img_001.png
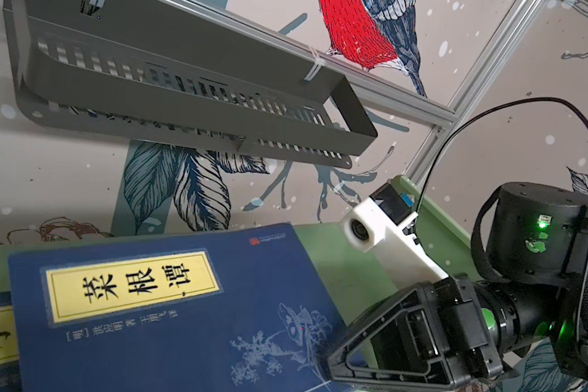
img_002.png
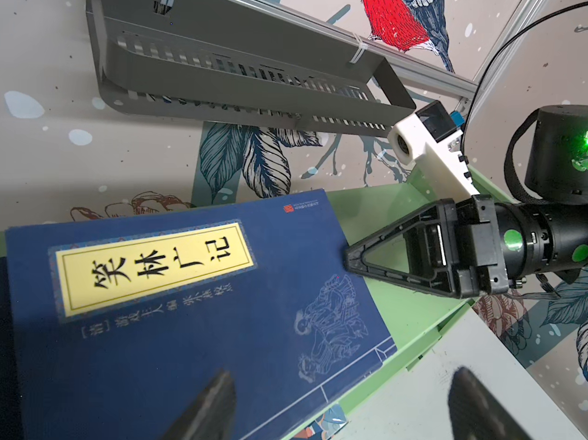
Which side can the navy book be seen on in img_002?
left
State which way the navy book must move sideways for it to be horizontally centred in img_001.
right
